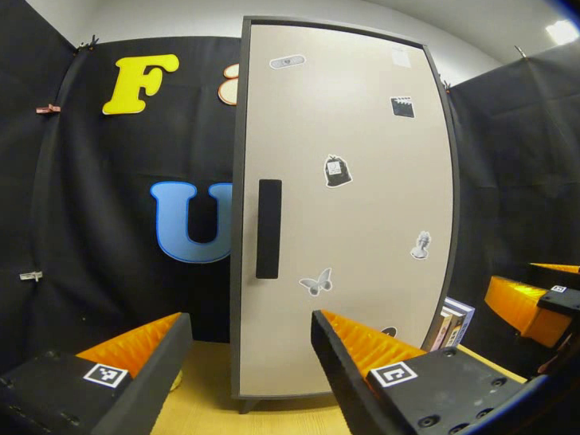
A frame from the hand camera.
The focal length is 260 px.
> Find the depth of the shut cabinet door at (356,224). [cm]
37.1 cm.
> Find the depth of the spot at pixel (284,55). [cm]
34.5 cm.
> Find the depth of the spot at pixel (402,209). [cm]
37.7 cm.
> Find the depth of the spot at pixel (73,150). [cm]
63.9 cm.
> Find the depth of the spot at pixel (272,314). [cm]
36.9 cm.
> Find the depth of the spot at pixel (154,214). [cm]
74.5 cm.
